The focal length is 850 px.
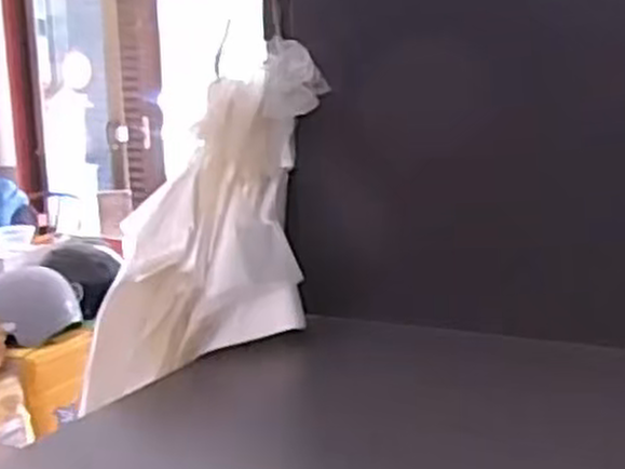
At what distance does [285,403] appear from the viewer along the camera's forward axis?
43.1 centimetres

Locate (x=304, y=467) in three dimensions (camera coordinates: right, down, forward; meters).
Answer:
(-0.004, 0.117, 0.429)

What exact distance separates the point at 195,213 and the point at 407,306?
178mm

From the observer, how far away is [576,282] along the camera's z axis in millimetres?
593

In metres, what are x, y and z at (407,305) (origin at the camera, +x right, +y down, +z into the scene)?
(0.062, 0.046, 0.552)

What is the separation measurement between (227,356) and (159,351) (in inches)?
1.32

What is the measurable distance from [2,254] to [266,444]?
2.419 m

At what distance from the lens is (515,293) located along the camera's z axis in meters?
0.578

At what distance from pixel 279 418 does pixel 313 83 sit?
177 millimetres

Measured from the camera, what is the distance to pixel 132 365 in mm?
414

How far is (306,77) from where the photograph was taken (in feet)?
1.500

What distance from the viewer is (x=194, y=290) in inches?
16.04

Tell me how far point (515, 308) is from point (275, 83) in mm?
237

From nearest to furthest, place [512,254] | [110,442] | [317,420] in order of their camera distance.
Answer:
1. [110,442]
2. [317,420]
3. [512,254]

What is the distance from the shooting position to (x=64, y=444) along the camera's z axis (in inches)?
13.01

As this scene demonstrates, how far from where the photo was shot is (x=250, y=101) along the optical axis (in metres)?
0.461

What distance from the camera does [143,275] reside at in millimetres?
409

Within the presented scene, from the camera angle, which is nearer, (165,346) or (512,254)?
(165,346)

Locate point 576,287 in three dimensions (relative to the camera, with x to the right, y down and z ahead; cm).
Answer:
(18.4, 3.7, 59.2)

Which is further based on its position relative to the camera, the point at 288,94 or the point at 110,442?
the point at 288,94

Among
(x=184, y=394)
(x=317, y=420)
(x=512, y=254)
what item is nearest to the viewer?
(x=184, y=394)

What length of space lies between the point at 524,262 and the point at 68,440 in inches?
13.90

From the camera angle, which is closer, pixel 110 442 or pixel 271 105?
pixel 110 442
